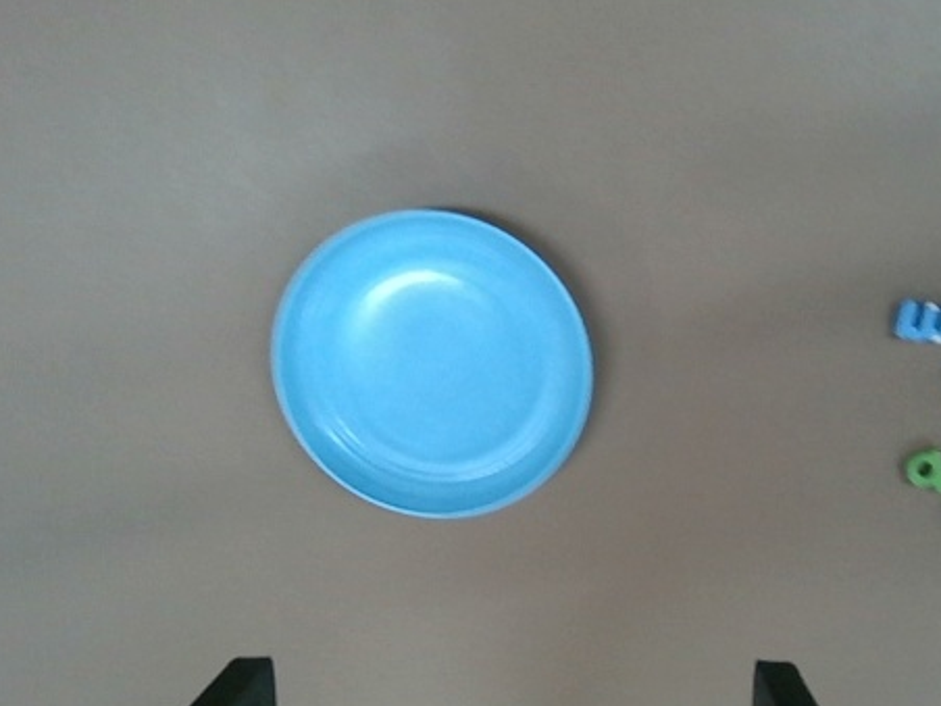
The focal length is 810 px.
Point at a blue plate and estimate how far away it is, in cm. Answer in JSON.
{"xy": [429, 346], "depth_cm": 51.9}
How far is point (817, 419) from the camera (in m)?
0.536
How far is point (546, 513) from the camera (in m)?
0.561
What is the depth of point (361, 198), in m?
0.497
